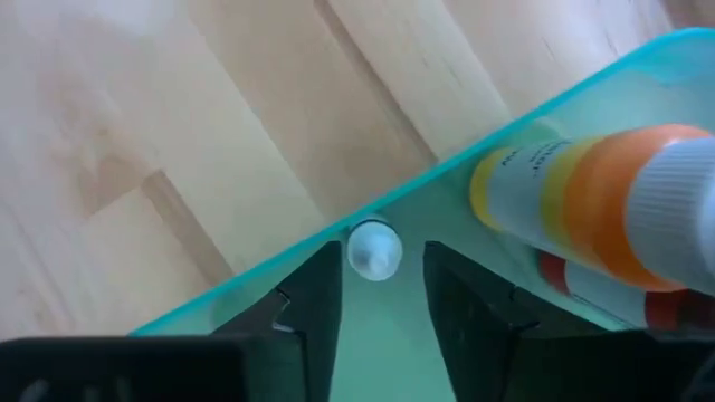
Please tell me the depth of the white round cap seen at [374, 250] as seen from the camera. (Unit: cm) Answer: That's 10.8cm.
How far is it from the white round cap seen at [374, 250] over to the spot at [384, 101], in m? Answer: About 0.068m.
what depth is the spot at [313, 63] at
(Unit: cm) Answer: I'd estimate 14.6cm.
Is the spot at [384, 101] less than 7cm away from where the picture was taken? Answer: nope
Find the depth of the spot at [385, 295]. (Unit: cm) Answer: Roughly 15.3cm.
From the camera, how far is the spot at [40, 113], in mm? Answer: It's 145mm away.
